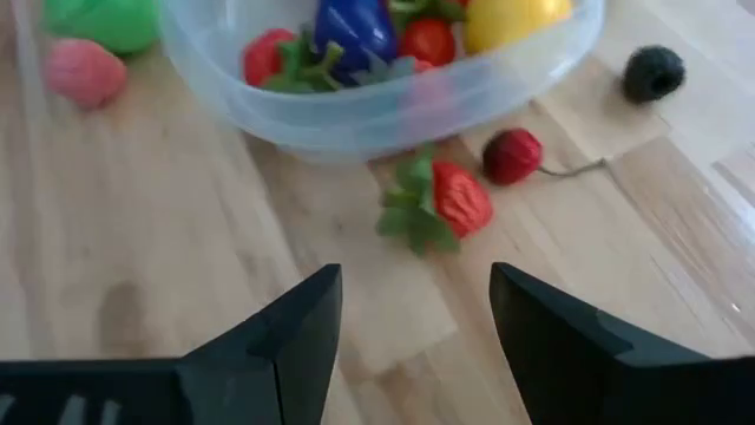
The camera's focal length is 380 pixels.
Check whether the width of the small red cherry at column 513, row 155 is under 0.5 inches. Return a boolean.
false
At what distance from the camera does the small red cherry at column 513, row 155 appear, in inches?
5.8
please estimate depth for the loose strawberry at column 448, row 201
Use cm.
13.2
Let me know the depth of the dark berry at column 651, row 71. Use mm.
165
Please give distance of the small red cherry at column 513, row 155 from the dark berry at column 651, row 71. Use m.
0.079
